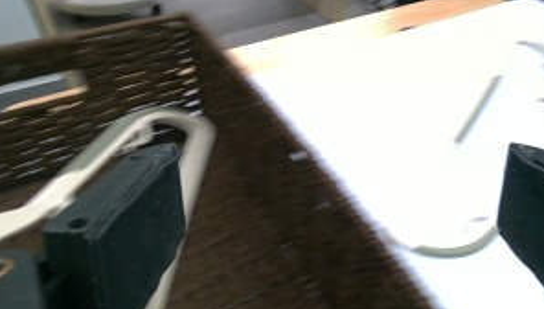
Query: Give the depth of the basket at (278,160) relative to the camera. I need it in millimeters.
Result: about 238 mm
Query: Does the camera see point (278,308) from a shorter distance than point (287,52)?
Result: yep
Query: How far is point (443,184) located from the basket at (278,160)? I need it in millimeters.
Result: about 187 mm
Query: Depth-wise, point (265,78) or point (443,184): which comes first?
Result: point (443,184)
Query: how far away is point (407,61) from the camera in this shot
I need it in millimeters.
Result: about 494 mm
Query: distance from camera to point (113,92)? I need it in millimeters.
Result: about 333 mm
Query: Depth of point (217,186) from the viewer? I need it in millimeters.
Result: about 337 mm
